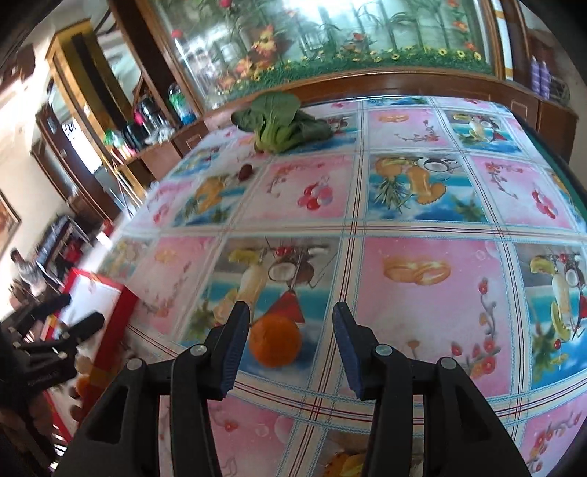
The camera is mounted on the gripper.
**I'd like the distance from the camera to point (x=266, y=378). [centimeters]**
13.8

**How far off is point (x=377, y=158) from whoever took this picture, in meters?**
0.256

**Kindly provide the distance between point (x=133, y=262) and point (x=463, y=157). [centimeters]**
50.0

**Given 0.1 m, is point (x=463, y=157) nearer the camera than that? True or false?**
false

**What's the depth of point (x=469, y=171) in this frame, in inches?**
7.6

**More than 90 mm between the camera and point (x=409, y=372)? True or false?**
false

